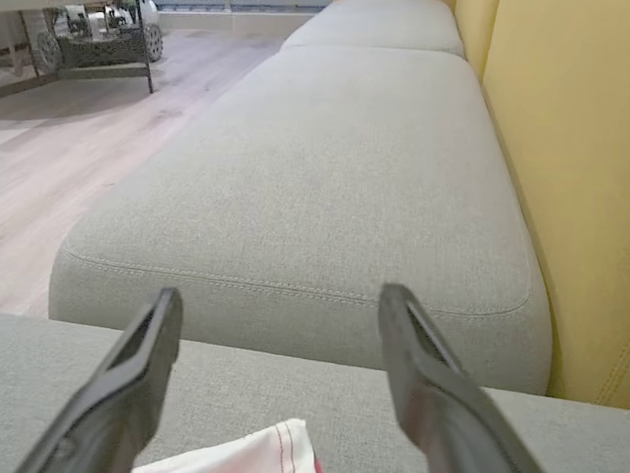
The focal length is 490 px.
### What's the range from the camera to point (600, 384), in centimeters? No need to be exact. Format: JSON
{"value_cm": 43}

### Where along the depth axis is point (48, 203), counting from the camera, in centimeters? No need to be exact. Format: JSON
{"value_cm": 126}

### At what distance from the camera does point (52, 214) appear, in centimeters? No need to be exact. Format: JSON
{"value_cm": 120}

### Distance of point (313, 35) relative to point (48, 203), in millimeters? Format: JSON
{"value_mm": 889}

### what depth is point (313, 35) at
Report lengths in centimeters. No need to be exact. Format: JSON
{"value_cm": 145}

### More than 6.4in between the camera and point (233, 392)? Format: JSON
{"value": true}

